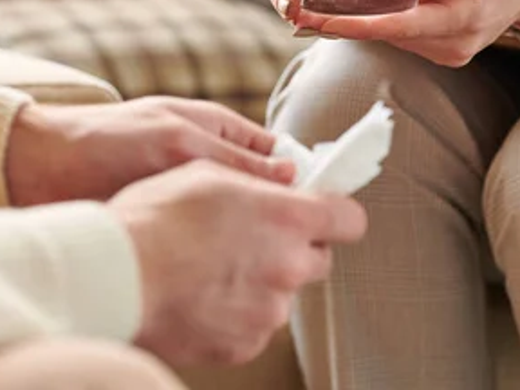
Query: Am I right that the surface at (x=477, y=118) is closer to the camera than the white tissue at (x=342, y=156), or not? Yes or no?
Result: no
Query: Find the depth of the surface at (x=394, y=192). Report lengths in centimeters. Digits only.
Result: 129.5
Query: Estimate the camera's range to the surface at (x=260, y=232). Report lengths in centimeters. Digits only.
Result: 101.9
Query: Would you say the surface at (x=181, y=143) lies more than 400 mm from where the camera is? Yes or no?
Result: yes
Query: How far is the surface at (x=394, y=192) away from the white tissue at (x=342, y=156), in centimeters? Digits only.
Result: 22.7
